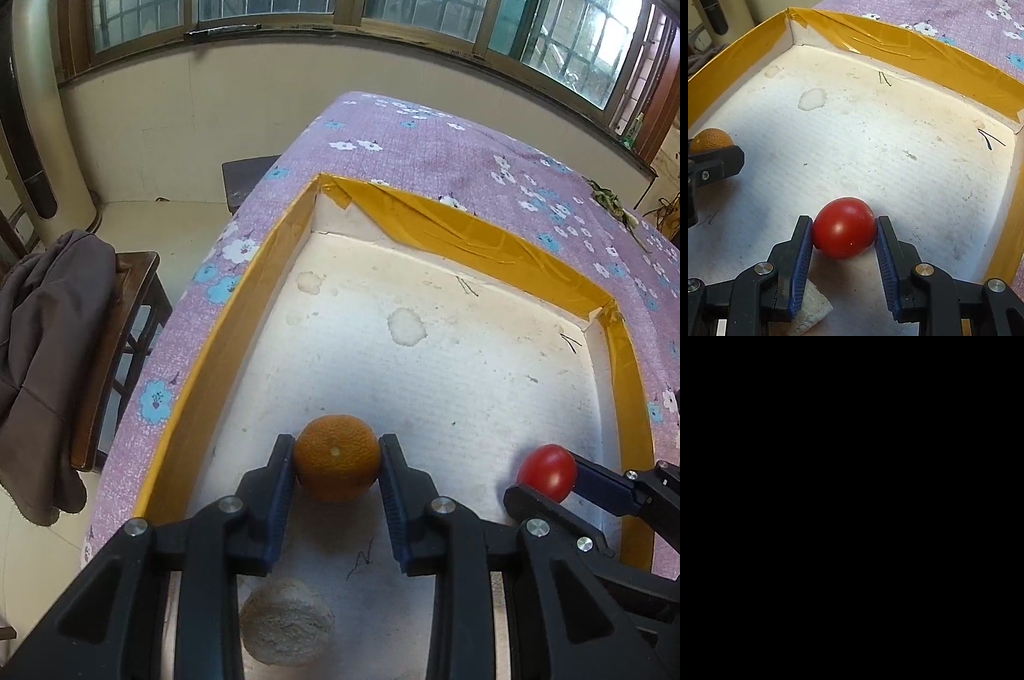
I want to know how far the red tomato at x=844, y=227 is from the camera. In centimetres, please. 10.2 cm
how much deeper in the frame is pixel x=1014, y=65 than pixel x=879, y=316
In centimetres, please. 8.8 cm
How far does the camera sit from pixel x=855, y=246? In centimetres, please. 10.3 cm
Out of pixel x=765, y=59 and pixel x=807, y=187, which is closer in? pixel x=807, y=187
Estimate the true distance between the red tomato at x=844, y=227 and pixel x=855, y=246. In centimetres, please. 1.0 cm
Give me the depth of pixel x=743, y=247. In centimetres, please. 12.7 cm
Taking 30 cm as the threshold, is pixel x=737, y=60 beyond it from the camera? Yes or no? no
